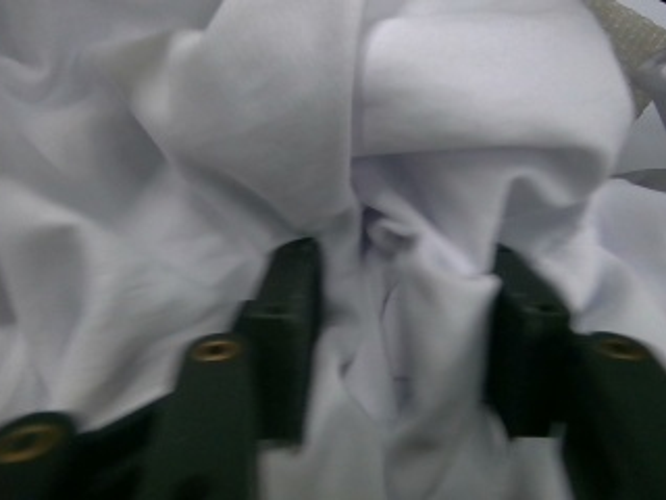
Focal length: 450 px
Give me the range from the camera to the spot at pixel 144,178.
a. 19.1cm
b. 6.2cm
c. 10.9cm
c.
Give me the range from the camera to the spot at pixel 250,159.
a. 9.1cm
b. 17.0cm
a.
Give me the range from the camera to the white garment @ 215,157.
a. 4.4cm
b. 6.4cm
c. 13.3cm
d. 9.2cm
d.
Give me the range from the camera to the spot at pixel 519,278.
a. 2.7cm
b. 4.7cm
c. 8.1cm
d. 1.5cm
c.
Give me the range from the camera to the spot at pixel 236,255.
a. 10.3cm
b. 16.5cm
a.
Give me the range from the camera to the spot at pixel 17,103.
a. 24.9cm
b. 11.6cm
b.
